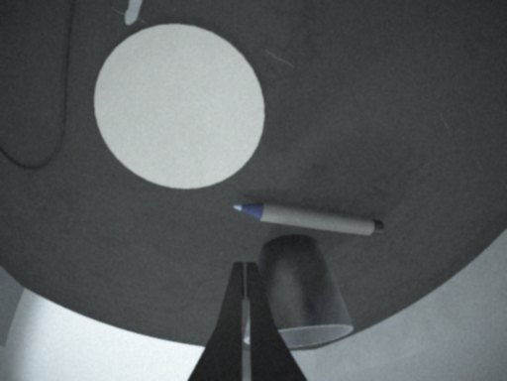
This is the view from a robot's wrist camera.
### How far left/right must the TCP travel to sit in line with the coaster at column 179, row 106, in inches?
1.3in to the left to line up with the coaster at column 179, row 106.

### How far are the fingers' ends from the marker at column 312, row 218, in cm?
Estimated at 5.8cm.

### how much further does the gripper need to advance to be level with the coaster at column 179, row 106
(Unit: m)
The coaster at column 179, row 106: 0.041m.

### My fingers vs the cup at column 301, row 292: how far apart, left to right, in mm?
Roughly 36mm to the right for the cup at column 301, row 292.

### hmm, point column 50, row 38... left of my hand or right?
Left, as far as I can tell.

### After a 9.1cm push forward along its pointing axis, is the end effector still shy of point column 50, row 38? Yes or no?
No.

